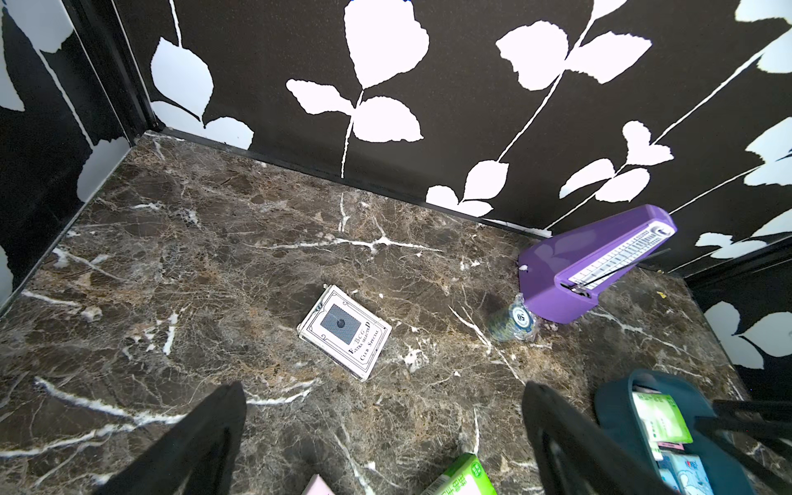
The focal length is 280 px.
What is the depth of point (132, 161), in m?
0.359
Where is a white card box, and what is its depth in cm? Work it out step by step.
Position in the image: (339, 325)
Opposite edges: (312, 308), (379, 354)
Apparent size = sqrt((379 - 312)^2 + (354 - 308)^2) = 81 px
True size: about 9.2 cm
Distance from the camera = focal length * true size / apparent size = 280 * 9.2 / 81 = 31.8 cm
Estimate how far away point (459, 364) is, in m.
0.369
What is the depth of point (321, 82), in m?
0.368
